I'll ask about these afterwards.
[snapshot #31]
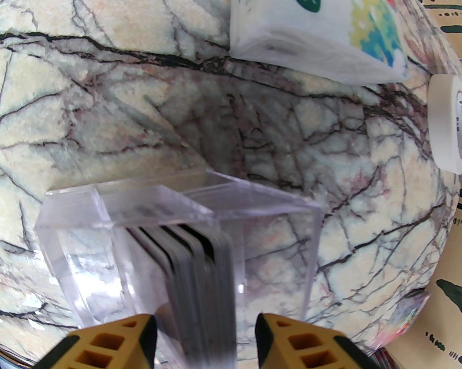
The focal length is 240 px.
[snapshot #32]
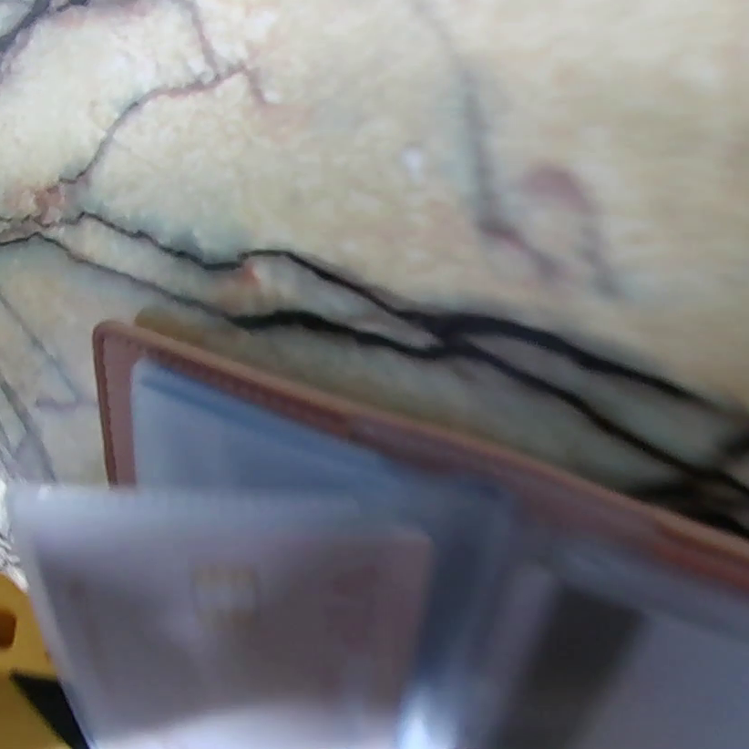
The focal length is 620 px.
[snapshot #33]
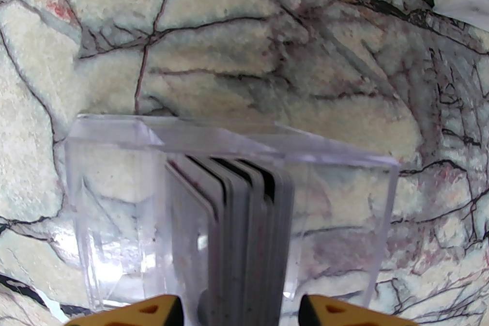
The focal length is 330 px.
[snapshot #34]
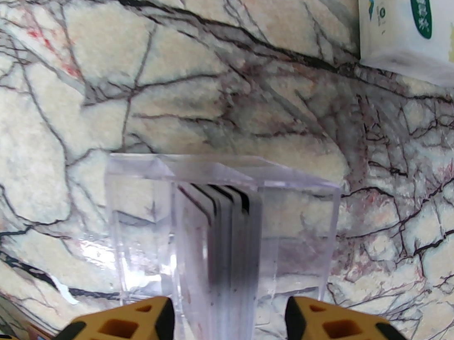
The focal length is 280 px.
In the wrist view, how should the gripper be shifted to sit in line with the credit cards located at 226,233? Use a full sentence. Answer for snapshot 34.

For the TCP to aim directly at the credit cards located at 226,233, the required in-plane correction is 0.005 m left and 0.015 m up.

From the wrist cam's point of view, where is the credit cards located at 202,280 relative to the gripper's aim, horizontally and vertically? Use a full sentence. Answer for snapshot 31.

Lining up the fingers on the credit cards located at 202,280 means moving them 0.004 m left and 0.030 m up.

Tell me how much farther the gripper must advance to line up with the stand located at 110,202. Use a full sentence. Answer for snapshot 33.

Along the gripper's pointing direction, the stand located at 110,202 lies ahead of the fingertips by 0.051 m.

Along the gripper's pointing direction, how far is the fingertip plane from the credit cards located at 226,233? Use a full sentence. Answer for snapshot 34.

Along the tool axis, the credit cards located at 226,233 sit beyond the tool tip by 0.014 m.

